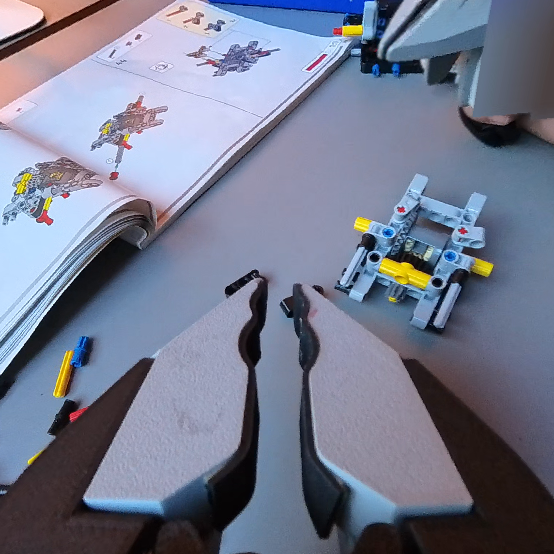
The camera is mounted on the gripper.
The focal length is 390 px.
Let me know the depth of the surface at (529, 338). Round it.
19 centimetres
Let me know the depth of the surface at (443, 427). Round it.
7 centimetres
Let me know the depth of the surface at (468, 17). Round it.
16 centimetres
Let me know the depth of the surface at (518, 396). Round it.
17 centimetres
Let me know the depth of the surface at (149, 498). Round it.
6 centimetres
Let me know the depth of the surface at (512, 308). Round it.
20 centimetres
